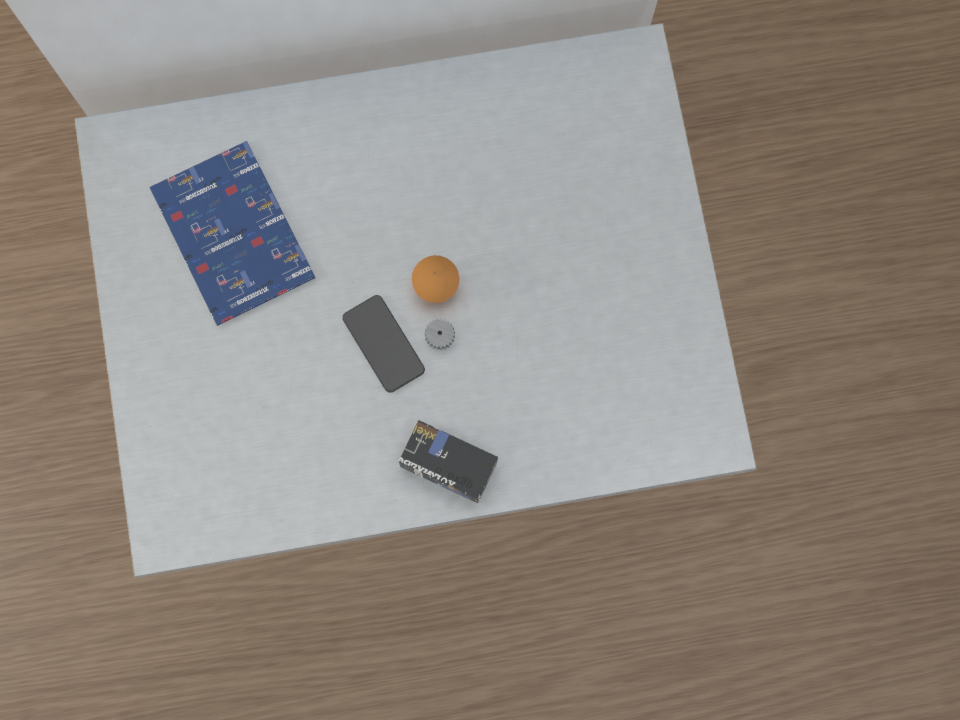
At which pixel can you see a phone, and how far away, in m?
[383, 343], 2.316 m

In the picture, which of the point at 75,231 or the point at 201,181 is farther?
the point at 75,231

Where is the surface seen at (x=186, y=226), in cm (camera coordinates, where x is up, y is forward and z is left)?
(20.8, 234.7, 45.7)

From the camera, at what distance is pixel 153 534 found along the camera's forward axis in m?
2.266

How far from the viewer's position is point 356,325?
2321 millimetres

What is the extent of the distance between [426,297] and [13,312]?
1.363 metres

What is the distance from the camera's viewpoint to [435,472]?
2215mm

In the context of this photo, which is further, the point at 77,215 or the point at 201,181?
the point at 77,215

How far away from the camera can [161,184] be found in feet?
7.740

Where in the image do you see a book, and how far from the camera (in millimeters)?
(232,233), 2345 millimeters

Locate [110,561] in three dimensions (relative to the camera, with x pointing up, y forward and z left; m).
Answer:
(-0.426, 3.182, 0.781)

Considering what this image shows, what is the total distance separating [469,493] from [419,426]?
12.4 centimetres

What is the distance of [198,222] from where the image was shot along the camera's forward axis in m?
2.348

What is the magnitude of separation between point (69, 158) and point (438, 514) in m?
1.531

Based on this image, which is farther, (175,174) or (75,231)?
(75,231)

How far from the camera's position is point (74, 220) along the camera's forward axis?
3323 millimetres

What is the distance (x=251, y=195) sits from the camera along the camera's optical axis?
7.733 ft

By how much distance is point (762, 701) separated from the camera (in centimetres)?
313.8

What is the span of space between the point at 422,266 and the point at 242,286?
28.5 centimetres
